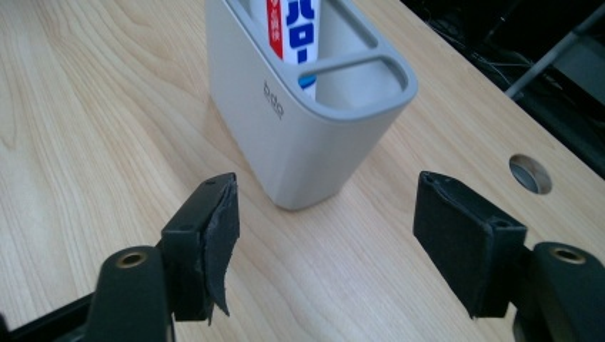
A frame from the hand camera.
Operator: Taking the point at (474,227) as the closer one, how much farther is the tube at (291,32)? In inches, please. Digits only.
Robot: 4.3
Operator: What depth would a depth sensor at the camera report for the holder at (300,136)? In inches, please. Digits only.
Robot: 6.3
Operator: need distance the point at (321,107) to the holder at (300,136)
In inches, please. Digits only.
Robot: 0.9
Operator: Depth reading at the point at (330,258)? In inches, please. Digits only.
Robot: 8.8
